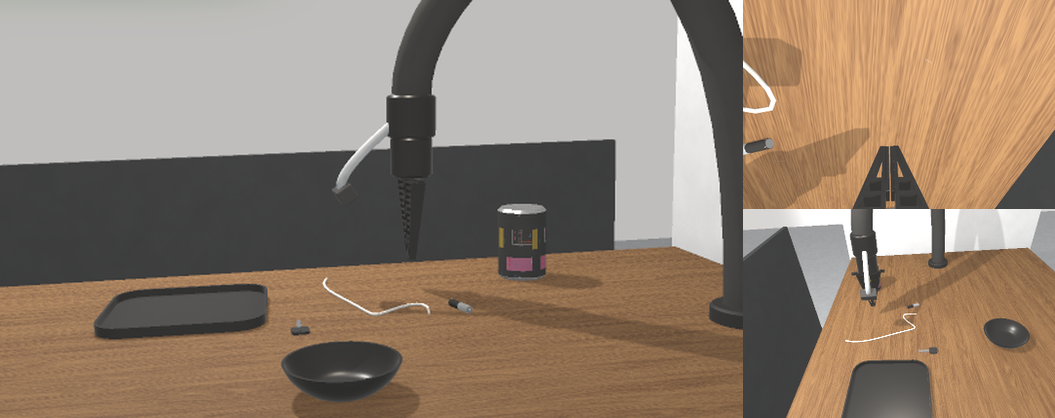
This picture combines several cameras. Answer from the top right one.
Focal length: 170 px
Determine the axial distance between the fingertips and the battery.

3.2 cm

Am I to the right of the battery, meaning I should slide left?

Yes

